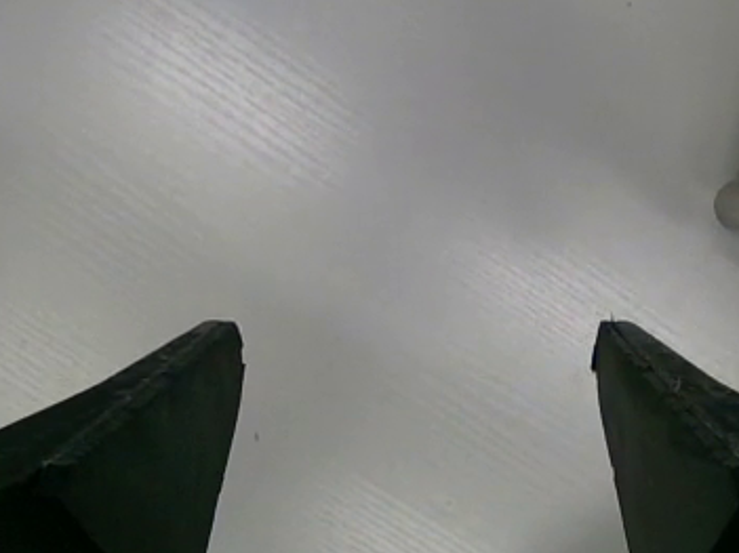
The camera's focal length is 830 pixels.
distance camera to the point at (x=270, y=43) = 35.5 cm
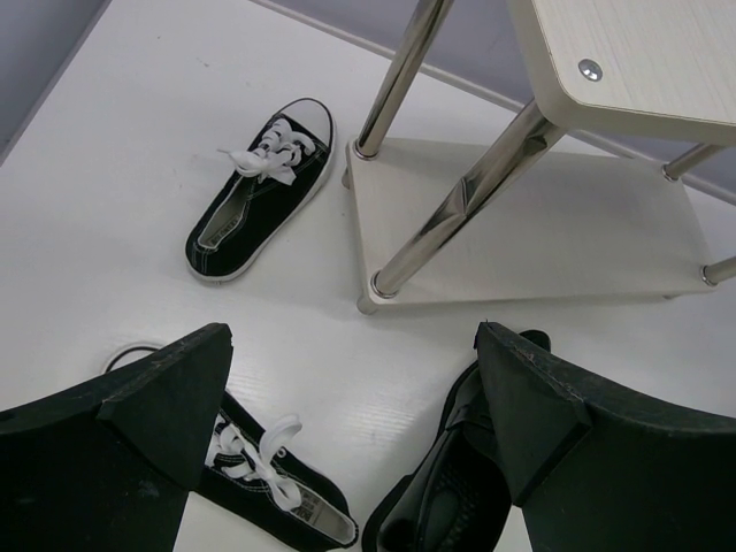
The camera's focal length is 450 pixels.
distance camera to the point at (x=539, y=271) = 51.0 cm
